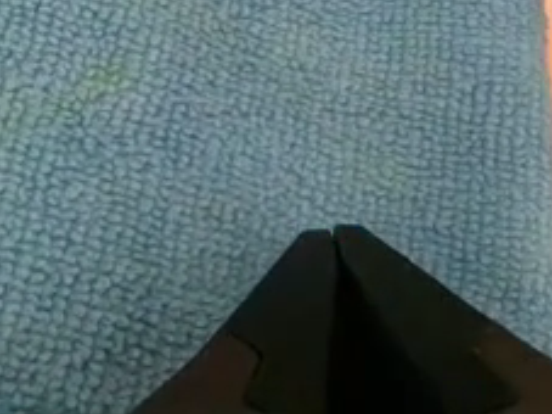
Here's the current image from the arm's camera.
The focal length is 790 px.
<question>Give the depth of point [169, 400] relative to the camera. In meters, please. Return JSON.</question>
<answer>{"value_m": 0.063}</answer>
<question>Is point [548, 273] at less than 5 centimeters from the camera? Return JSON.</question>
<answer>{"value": false}</answer>
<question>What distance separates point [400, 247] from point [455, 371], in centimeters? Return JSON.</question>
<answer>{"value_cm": 5.7}</answer>
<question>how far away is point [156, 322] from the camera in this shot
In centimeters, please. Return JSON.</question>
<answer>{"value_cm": 10.7}</answer>
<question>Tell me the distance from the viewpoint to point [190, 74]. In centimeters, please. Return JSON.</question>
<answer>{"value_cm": 12.1}</answer>
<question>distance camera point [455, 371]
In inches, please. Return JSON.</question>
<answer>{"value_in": 2.6}</answer>
